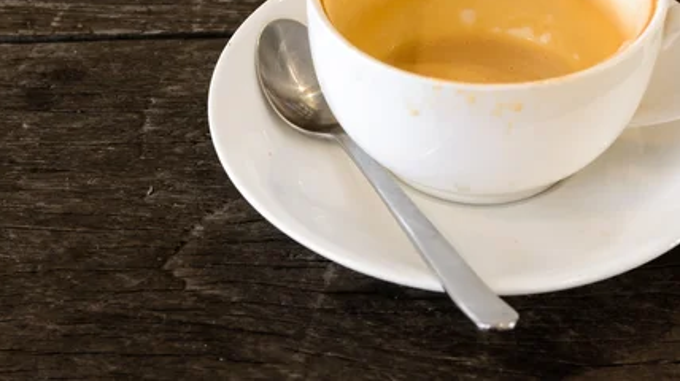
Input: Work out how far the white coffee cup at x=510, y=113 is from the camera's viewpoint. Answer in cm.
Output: About 36.4 centimeters
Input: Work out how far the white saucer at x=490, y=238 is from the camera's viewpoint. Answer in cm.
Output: About 38.5 centimeters
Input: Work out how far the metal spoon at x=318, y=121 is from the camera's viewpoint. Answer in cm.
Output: About 42.1 centimeters
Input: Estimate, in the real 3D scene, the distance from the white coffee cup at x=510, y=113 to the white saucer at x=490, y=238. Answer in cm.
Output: About 3.9 centimeters
